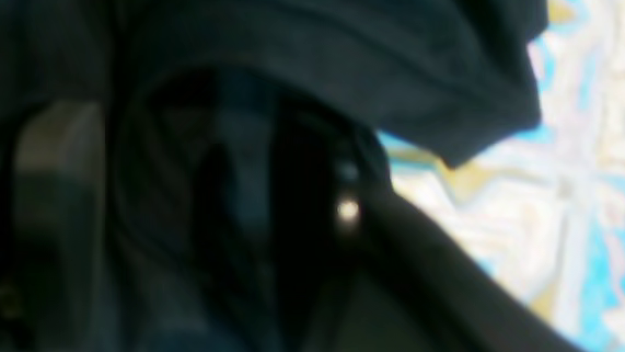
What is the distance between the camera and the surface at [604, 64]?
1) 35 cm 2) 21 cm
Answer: 2) 21 cm
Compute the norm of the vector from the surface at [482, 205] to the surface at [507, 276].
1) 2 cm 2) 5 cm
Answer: 1) 2 cm
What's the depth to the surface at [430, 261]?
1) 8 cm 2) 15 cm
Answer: 1) 8 cm
